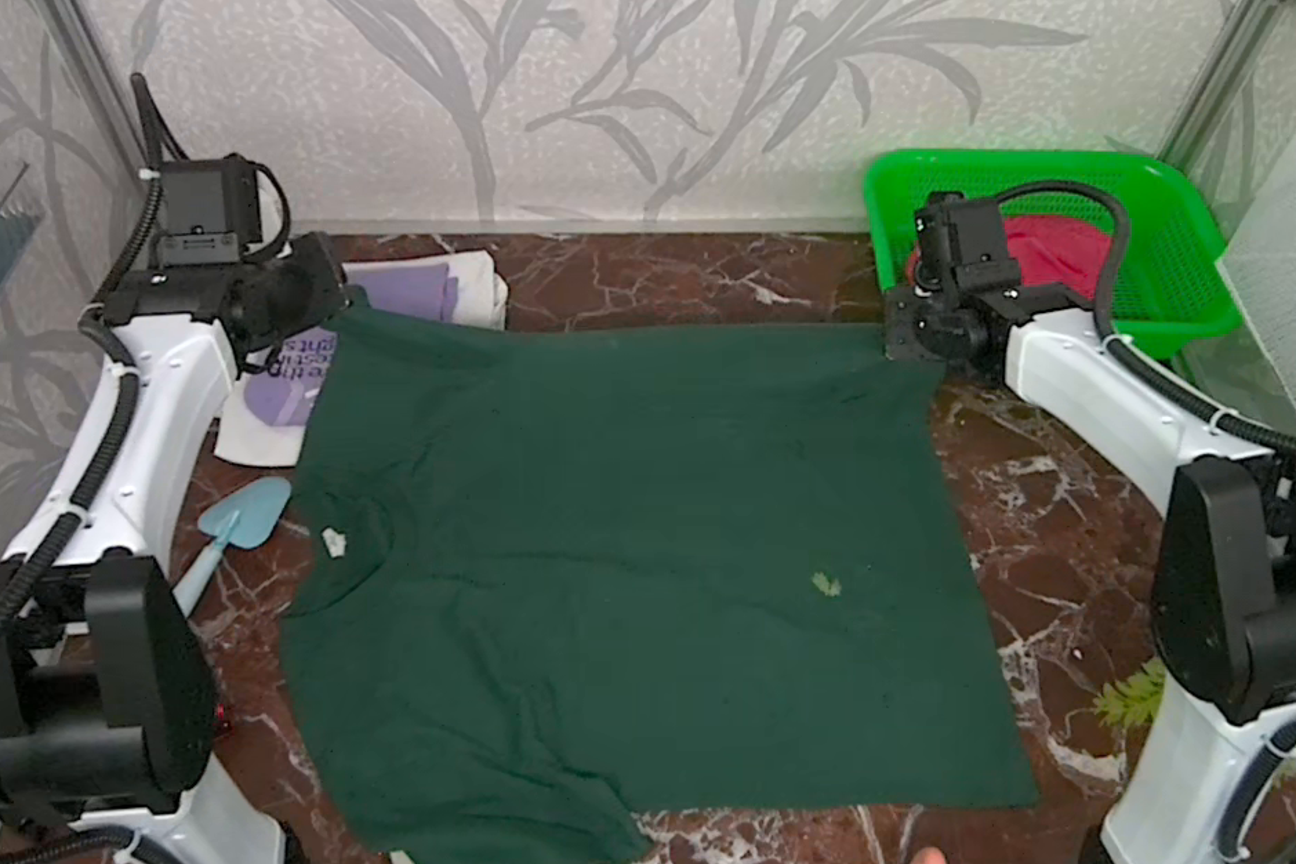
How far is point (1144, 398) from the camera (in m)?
0.588
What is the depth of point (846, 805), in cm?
82.0
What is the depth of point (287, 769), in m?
0.842
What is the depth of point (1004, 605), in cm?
93.5
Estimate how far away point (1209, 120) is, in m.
1.128
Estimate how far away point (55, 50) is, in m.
1.038
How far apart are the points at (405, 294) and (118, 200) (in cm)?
36.9
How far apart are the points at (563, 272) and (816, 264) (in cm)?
30.4
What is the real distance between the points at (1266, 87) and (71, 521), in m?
1.156
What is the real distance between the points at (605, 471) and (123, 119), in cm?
66.2
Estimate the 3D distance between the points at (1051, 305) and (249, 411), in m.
0.750
